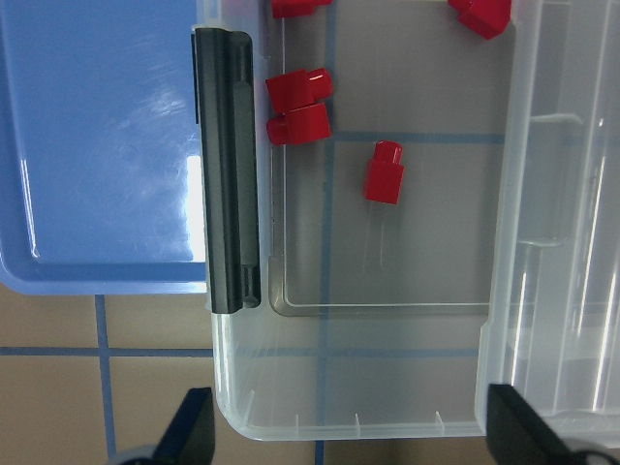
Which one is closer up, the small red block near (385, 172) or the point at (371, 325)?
the small red block near (385, 172)
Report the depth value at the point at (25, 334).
0.487 m
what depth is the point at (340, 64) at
0.434 m
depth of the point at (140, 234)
0.465 m
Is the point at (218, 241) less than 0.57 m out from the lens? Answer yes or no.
yes
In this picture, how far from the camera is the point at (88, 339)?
0.490 m
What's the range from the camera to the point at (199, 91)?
0.270 m
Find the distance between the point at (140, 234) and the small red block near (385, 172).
0.256 m
